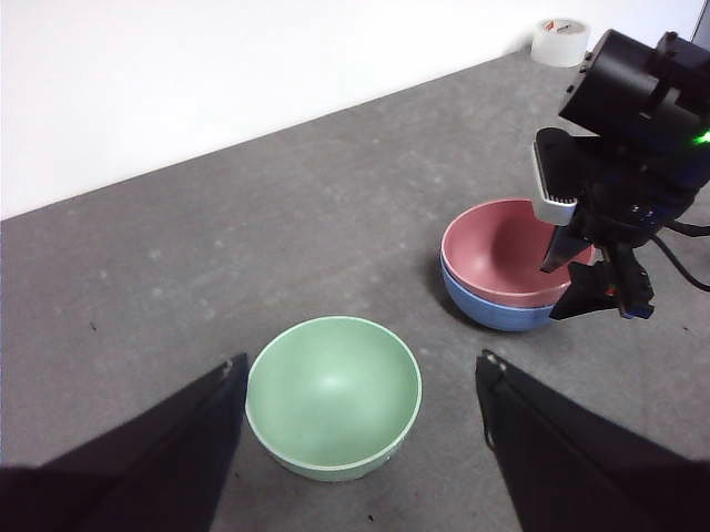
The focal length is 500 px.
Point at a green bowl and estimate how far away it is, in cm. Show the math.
Location: (334, 396)
Edge pixels: (285, 466), (378, 326)
Size in pixels = √((378 - 285)² + (466 - 326)²) = 168 px
True size ≈ 14.7 cm
Depth = focal length × true size / size in pixels = 500 × 14.7 / 168 = 43.8 cm
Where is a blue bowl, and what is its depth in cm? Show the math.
Location: (492, 315)
Edge pixels: (444, 285), (542, 325)
Size in pixels = √((542 - 444)² + (325 - 285)²) = 106 px
True size ≈ 10.7 cm
Depth = focal length × true size / size in pixels = 500 × 10.7 / 106 = 50.5 cm
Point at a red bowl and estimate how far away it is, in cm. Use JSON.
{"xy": [494, 246], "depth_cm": 59.9}
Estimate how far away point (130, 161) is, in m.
0.770
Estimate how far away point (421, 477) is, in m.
0.442
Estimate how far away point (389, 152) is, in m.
0.812
